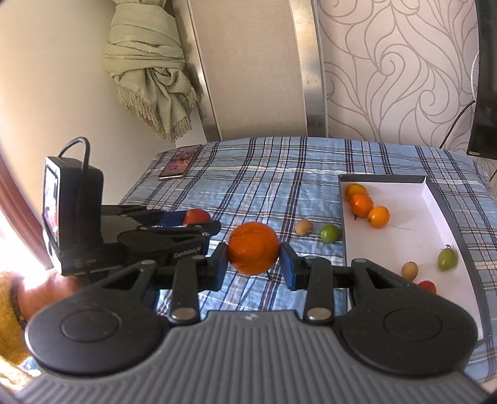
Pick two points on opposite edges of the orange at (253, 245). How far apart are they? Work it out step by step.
Physical span ≈ 3.3 cm
Endpoints: (253, 221), (253, 275)
Span in the image = 275 − 221 = 54 px
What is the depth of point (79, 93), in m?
0.439
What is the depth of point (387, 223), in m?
0.311
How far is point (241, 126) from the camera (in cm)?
69.6
